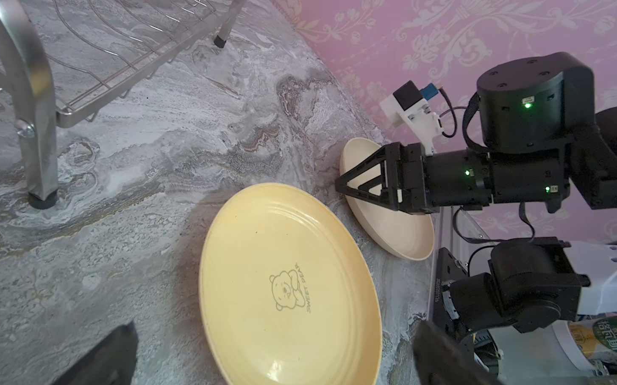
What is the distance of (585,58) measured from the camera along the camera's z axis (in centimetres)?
52.6

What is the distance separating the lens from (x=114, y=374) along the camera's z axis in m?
0.08

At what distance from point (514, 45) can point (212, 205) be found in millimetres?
598

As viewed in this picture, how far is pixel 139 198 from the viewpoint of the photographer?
8.97 inches

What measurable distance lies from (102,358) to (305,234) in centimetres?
25.9

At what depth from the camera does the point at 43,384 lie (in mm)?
149

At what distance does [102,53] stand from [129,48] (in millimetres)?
33

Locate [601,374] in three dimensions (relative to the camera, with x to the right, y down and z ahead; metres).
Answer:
(0.566, 0.330, 0.655)

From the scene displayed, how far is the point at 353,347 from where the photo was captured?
0.30m

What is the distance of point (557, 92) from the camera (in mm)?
240

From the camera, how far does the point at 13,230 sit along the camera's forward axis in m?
0.16

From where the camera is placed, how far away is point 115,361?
0.08 m

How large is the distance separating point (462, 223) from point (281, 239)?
0.51m

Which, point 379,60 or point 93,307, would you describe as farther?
point 379,60

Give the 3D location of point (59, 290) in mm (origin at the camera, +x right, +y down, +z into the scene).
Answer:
(-160, 59, 169)

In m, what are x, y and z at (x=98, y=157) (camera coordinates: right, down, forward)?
(-0.176, -0.027, 0.219)

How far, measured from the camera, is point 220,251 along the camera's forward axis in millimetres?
241

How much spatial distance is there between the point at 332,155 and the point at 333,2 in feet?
1.21

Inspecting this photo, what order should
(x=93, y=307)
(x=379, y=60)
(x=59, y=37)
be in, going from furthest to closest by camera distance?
1. (x=379, y=60)
2. (x=59, y=37)
3. (x=93, y=307)

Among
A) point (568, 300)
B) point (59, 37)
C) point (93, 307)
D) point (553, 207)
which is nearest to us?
point (93, 307)

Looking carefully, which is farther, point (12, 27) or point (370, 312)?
point (370, 312)

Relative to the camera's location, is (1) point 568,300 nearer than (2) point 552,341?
Yes

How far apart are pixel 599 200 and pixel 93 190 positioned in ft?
1.35
